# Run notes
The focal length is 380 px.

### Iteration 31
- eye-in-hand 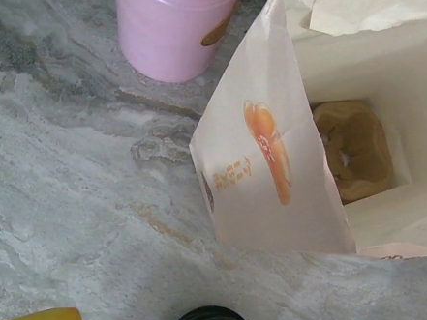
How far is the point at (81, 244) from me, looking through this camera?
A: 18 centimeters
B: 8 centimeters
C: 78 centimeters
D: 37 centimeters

D

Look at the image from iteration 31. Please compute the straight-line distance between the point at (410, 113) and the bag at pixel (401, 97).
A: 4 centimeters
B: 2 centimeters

B


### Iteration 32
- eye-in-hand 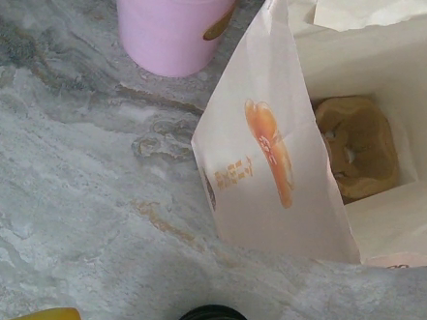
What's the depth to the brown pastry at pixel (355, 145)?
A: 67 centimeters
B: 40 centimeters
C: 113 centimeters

B


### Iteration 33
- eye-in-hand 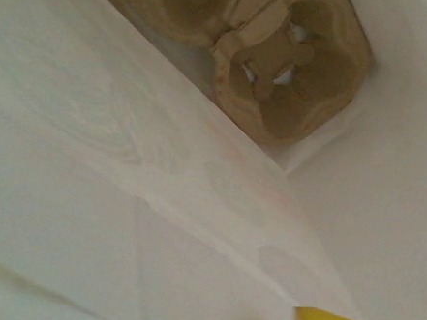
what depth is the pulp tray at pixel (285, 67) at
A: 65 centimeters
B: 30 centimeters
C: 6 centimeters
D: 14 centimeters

B


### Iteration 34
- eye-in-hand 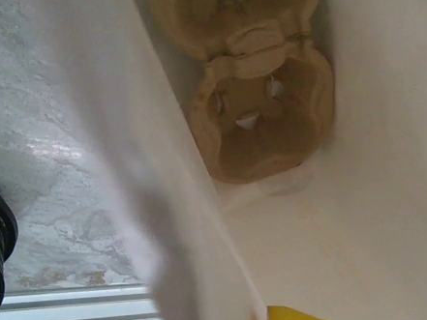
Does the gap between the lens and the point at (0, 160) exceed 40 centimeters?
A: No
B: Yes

A

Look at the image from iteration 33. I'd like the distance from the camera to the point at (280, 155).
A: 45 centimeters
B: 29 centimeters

B

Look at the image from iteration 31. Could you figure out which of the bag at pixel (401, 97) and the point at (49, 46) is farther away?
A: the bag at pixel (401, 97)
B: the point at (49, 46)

B

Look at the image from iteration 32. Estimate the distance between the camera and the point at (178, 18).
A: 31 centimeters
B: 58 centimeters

A

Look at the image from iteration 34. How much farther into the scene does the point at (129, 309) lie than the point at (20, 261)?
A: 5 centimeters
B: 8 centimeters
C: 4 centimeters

A

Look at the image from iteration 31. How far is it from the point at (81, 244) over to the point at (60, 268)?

3 centimeters

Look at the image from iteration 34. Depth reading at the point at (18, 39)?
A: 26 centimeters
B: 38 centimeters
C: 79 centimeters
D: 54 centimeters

A

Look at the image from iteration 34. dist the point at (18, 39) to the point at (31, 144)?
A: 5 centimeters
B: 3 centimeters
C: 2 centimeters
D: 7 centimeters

D

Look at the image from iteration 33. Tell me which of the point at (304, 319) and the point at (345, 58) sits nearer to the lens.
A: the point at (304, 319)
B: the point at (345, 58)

A

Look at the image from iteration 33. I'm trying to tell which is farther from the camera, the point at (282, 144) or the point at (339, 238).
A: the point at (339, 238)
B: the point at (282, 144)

B

